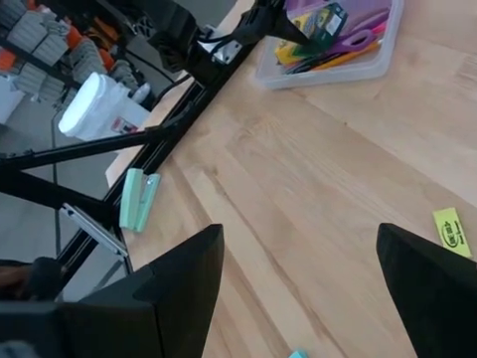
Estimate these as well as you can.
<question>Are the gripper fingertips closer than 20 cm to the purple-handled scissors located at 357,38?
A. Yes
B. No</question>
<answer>B. No</answer>
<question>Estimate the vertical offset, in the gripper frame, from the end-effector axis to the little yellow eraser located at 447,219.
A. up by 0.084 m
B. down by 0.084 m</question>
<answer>B. down by 0.084 m</answer>
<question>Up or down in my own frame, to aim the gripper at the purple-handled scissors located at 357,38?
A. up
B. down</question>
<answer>A. up</answer>
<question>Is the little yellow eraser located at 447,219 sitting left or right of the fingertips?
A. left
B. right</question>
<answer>B. right</answer>
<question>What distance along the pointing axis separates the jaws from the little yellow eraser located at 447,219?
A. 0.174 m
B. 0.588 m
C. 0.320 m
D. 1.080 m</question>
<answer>A. 0.174 m</answer>
